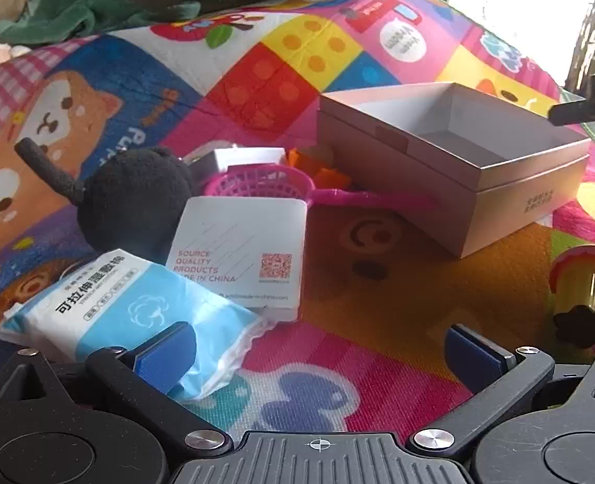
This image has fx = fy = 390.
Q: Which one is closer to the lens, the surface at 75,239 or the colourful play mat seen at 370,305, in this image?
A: the colourful play mat seen at 370,305
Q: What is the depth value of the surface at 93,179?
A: 22.1 centimetres
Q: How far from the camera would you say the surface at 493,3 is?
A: 203.0 centimetres
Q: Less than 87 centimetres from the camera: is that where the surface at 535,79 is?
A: yes
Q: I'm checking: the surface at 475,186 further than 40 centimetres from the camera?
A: no
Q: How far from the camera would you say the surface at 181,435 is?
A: 6.4 centimetres
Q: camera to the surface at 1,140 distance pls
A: 37.2 centimetres
